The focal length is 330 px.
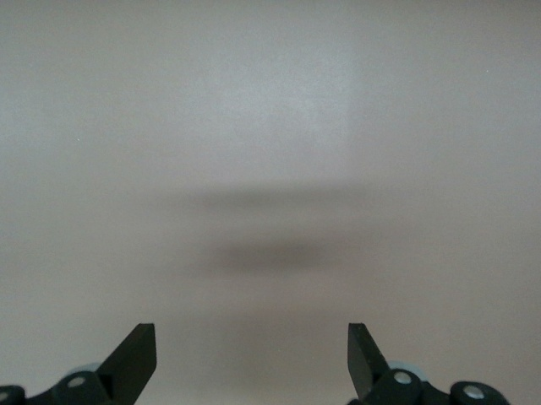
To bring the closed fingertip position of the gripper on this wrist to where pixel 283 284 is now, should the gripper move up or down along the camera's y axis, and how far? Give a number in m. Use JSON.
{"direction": "down", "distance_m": 0.057}

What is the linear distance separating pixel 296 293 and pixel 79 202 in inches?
13.79

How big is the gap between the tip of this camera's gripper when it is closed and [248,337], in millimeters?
379

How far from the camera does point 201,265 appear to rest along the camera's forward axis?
0.494m

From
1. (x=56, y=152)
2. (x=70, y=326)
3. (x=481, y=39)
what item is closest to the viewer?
(x=481, y=39)

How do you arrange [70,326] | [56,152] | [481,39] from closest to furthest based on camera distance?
[481,39] < [56,152] < [70,326]

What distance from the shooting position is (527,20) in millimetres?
424

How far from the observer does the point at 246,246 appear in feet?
1.598

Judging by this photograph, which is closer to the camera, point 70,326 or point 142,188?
point 142,188

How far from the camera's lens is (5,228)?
0.488m

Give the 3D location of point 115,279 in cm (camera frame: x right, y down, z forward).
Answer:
(-24.2, 11.3, 50.0)

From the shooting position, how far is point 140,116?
1.492 feet

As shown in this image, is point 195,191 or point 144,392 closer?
point 195,191

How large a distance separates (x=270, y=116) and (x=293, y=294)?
0.267 meters

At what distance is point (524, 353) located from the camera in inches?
20.09

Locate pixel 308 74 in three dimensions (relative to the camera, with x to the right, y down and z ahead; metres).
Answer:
(0.048, -0.178, 0.441)

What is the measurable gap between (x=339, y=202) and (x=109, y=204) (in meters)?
0.336

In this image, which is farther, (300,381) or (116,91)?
(300,381)

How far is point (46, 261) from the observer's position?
49.7cm

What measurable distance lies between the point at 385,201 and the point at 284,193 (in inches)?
5.76

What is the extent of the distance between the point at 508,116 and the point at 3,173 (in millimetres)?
719

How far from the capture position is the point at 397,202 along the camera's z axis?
0.470m

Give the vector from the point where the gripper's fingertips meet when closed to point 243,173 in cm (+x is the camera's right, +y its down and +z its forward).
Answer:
(-3.1, -10.9, 30.3)

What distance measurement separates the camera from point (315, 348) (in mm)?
516

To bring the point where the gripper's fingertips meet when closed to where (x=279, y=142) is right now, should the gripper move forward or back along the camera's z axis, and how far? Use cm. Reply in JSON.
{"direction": "forward", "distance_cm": 29.4}

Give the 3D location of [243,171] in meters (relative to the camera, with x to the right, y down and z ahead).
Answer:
(-0.043, -0.049, 0.467)

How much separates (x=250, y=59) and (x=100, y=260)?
14.50 inches
